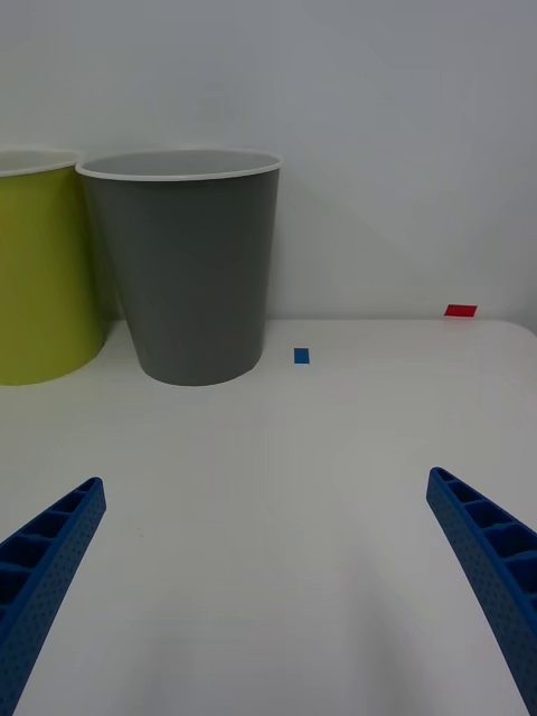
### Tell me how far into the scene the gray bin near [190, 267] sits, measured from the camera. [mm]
426 millimeters

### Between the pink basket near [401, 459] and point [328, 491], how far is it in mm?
not in view

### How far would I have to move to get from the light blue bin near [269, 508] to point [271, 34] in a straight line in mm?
no light blue bin in this image

